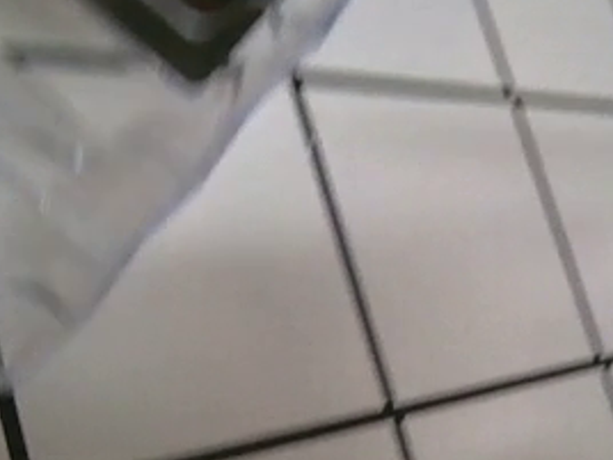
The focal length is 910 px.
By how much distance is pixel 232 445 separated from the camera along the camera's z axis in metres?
0.208

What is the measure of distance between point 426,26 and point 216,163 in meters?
0.113

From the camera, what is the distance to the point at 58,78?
0.222m

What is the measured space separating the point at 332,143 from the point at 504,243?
0.229 ft

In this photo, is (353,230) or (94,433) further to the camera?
(353,230)

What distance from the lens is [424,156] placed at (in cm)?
28.9

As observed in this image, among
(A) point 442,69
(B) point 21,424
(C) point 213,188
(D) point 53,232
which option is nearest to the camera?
(B) point 21,424

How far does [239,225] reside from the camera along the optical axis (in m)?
0.235

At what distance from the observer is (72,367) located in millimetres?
194

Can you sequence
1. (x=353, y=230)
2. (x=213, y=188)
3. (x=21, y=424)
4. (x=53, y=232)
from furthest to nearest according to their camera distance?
(x=353, y=230)
(x=213, y=188)
(x=53, y=232)
(x=21, y=424)

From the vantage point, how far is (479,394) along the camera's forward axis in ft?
0.862

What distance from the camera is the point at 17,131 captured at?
21.0cm

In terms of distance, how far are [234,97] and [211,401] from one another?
0.086 m

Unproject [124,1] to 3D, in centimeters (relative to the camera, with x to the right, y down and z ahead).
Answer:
(-3.2, -4.0, 17.0)

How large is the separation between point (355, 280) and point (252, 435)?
5.8 centimetres

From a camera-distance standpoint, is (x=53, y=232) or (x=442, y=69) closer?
(x=53, y=232)

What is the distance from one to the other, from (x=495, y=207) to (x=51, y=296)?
15.7cm

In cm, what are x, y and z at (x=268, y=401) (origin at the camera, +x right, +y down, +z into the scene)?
(-0.9, 4.2, 21.9)

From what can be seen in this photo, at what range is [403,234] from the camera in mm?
269

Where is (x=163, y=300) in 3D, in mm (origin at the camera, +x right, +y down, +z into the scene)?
(-33, 17, 213)

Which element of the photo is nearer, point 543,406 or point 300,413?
point 300,413

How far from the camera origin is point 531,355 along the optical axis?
28.2cm

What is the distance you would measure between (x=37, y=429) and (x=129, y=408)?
21mm
